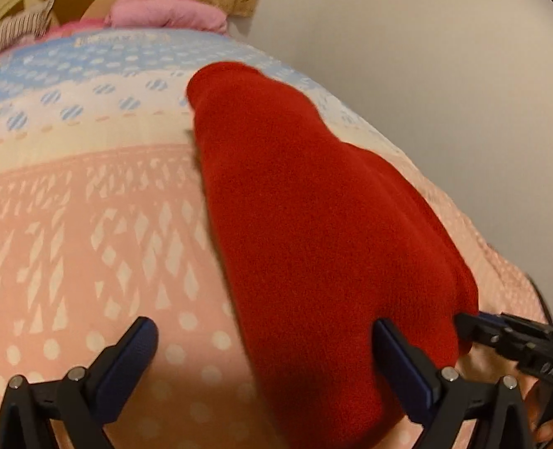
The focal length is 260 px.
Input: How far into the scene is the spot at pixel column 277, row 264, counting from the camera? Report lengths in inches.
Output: 4.4 in from the camera.
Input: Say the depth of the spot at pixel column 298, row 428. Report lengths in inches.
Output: Depth: 3.3 in.
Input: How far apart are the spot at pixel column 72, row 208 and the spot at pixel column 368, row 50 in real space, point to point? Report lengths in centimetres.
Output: My estimate is 170.7 cm.
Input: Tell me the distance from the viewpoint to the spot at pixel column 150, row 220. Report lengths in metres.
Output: The camera is 0.143 m from the spot at pixel column 150, row 220.
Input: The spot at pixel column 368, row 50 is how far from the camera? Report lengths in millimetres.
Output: It's 1236 mm away.
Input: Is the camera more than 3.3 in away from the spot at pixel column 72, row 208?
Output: yes
